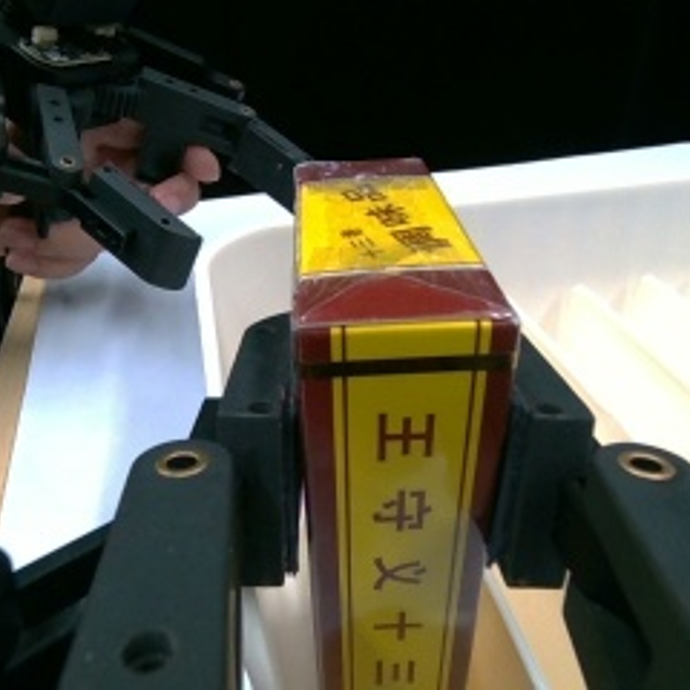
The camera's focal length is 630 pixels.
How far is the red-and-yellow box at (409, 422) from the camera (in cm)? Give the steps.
True size ≈ 2.4 cm
Edges: (303, 426), (504, 420)
Size in pixels = √((504 - 303)² + (426 - 420)²) = 201 px
Depth = focal length · true size / size in pixels = 630 · 2.4 / 201 = 7.5 cm
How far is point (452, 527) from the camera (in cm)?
8.3
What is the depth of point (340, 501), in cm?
8.0
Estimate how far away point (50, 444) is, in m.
0.236
